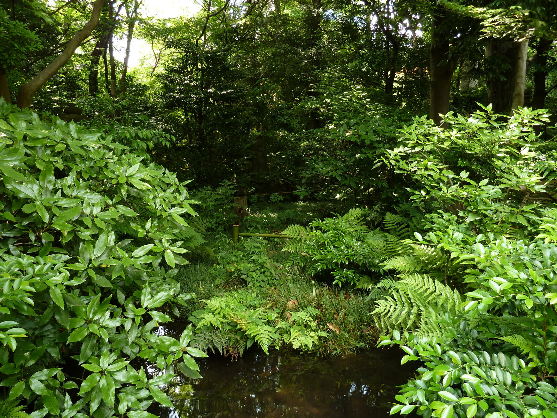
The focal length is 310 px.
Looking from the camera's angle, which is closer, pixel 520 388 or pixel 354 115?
pixel 520 388

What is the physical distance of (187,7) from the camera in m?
14.0

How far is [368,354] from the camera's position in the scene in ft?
8.96

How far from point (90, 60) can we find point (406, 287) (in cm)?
1055

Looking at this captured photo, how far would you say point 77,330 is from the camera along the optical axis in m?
1.32

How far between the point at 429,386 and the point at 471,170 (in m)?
3.02

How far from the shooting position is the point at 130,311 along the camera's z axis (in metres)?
1.54

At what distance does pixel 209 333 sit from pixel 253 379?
56 centimetres

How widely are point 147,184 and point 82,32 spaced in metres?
3.23

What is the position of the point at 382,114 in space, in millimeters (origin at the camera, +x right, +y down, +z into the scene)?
(1848, -1681, 5523)

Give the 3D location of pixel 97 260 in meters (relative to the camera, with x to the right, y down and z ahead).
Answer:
(-0.82, 0.23, 1.41)

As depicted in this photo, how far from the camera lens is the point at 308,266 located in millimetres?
3861

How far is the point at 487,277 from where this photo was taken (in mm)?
1325

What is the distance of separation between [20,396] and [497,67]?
255 inches

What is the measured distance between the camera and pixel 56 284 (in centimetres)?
125

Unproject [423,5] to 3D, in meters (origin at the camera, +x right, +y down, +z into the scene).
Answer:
(2.05, -2.88, 4.40)

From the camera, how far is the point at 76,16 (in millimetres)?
7254

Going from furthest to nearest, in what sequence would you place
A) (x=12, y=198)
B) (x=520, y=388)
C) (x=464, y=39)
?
(x=464, y=39)
(x=12, y=198)
(x=520, y=388)

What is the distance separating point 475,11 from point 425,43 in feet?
15.7

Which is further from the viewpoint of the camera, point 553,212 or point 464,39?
point 464,39

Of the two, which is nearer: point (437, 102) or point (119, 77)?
point (437, 102)

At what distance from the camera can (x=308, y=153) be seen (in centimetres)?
610

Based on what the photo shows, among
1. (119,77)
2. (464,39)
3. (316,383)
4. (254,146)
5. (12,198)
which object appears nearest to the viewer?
(12,198)
